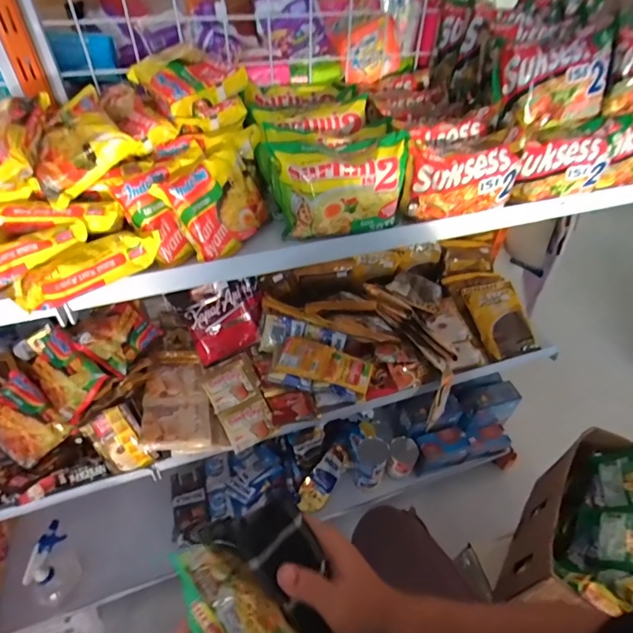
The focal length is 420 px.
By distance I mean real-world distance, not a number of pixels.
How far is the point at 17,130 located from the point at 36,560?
0.812 m

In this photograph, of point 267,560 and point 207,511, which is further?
point 207,511

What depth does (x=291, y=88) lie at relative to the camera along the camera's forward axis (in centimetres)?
63.9

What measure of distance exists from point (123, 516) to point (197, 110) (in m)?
0.891

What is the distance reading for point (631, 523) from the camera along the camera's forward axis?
2.005 feet

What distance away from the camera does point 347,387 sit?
0.752 metres

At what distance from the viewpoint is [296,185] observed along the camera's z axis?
1.563 feet

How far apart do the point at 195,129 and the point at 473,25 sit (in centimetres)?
42.6

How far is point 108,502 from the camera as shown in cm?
95.5

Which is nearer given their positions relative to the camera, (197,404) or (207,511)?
(197,404)

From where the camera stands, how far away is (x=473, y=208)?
0.533m

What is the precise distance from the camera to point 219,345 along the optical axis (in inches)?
31.38

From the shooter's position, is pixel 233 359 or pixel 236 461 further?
pixel 236 461

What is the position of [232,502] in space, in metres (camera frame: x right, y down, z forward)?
(-0.203, 0.450, 1.007)

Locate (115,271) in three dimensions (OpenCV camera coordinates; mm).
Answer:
(-201, -45, 416)

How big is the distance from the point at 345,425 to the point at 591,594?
2.081 ft

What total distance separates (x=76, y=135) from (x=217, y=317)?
1.333 ft

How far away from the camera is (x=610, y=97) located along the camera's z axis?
57.6 cm

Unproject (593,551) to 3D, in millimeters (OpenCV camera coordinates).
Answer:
(403, 343, 606)

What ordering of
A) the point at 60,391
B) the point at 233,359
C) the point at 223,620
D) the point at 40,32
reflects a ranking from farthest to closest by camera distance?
the point at 233,359, the point at 60,391, the point at 40,32, the point at 223,620

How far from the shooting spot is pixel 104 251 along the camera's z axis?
40.8 cm

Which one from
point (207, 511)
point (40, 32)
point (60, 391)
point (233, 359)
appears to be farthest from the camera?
point (207, 511)

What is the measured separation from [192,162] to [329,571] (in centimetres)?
44.1
